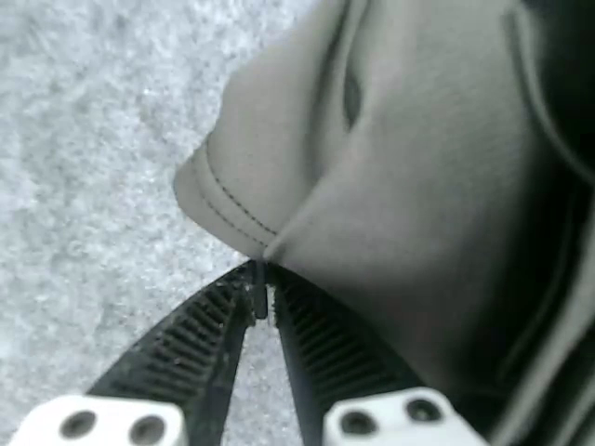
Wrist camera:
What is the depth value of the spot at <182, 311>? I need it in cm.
Maybe 10.5 centimetres.

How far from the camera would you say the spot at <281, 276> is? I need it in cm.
It's 12.5 centimetres away.

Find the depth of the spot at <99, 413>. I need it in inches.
2.9 inches.

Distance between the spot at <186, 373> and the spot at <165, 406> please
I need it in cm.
Somewhere around 1.3 centimetres.

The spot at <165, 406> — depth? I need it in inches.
Estimated at 3.0 inches.

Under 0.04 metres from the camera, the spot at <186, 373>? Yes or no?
No.

